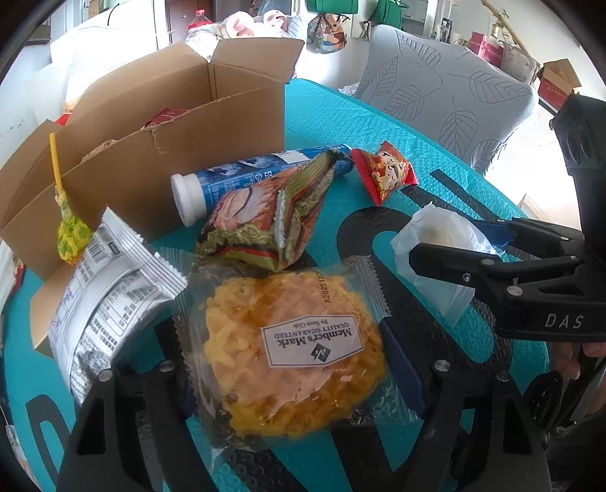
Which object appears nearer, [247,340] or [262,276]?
[247,340]

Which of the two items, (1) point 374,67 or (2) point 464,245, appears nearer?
(2) point 464,245

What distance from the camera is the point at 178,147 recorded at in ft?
0.356

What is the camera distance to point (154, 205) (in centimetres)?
12.9

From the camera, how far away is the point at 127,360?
0.326 feet

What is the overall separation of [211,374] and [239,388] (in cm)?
1.3

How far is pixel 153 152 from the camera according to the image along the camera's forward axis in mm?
101

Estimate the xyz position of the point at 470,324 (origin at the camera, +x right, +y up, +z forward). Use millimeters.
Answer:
(114, -46, 122)

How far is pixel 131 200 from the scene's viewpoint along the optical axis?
0.372 feet

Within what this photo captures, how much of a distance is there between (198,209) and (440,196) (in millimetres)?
211

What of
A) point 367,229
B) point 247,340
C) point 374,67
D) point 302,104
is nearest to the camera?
point 247,340

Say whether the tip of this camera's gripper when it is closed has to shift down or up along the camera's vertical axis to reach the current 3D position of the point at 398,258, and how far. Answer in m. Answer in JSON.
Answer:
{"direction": "up", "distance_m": 0.033}

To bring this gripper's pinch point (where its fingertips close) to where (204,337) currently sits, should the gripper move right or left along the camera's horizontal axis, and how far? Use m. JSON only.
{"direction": "left", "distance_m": 0.040}

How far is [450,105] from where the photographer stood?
336 millimetres

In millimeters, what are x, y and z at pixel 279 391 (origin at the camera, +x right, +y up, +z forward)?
(-8, -49, 74)

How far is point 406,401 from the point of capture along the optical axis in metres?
0.070

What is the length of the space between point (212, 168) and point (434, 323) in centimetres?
16.6

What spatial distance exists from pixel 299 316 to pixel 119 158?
0.124 metres

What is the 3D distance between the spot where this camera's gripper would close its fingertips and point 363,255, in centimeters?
5.8

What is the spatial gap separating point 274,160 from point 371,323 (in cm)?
11.3

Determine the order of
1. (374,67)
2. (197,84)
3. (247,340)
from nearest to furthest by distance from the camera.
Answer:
(247,340)
(197,84)
(374,67)

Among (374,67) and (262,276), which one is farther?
(374,67)

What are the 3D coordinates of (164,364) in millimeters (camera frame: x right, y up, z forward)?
(-53, -42, 72)

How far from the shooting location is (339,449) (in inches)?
3.34

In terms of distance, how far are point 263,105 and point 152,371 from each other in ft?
0.500

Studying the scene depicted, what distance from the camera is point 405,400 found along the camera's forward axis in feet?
0.234

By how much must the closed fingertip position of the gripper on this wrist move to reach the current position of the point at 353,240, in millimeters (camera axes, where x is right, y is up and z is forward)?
(36, 45, 27)
